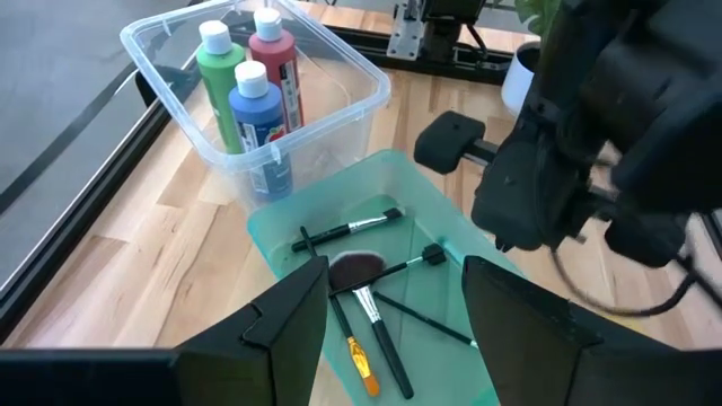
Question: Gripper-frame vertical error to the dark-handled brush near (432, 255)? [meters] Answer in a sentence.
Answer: The TCP, moving up or down in the gripper frame to center on the dark-handled brush near (432, 255), needs to go 0.135 meters down.

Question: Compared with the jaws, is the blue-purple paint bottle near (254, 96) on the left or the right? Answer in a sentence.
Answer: To line up with the blue-purple paint bottle near (254, 96), the gripper must shift left.

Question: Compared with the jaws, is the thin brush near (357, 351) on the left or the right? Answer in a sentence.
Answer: To line up with the thin brush near (357, 351), the gripper must shift left.

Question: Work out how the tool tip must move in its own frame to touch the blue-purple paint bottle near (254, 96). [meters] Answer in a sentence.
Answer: Using the gripper's own axes, the move from the fingertips to the blue-purple paint bottle near (254, 96) is 0.112 meters to the left, 0.036 meters up and 0.253 meters forward.

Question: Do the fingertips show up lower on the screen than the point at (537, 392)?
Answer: No.

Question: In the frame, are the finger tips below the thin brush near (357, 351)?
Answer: No.

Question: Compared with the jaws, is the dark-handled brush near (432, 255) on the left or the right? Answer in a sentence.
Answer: To line up with the dark-handled brush near (432, 255), the gripper must shift right.

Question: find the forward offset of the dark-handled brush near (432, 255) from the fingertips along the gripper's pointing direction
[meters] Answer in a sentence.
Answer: The forward distance from the fingertips along the approach axis to the dark-handled brush near (432, 255) is 0.268 meters.

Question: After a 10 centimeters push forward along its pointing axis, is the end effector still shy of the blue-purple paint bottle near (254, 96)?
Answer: yes

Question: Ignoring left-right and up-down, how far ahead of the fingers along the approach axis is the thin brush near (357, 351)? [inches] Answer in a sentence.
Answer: Looking down the gripper's axis, the fingertips are behind the thin brush near (357, 351) by 7.0 inches.

